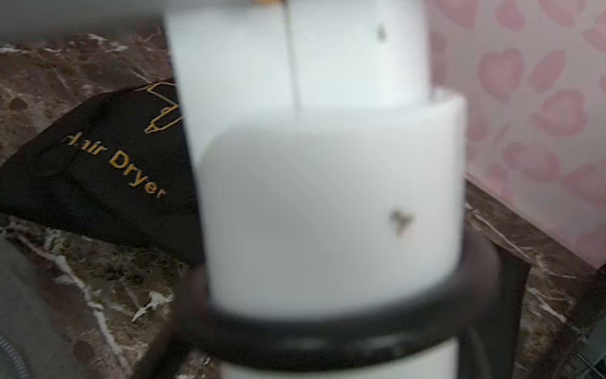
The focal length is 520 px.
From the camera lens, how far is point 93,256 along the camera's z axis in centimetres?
43.5

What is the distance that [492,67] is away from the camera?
63.8 cm

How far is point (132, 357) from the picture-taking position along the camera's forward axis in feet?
1.286

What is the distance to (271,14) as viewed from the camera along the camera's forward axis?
5.3 cm

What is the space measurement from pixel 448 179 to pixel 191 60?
3.1cm

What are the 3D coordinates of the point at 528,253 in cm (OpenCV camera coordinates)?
(28.3, 7.5, 62.2)

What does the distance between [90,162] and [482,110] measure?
0.484 m

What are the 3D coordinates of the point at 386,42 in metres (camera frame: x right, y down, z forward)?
(0.009, -0.014, 0.053)

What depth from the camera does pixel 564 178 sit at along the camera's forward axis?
0.654 meters

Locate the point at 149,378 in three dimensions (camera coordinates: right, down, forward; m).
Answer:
(-0.021, 0.025, 0.074)

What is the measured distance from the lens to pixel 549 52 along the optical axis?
1.959 feet

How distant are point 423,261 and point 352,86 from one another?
0.020m

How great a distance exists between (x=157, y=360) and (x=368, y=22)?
0.169 feet

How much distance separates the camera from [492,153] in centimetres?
68.9

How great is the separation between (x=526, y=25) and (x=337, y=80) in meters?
0.626

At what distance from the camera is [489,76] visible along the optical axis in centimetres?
64.4

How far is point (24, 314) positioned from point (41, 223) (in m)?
0.137

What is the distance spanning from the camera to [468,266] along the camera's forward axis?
0.061m
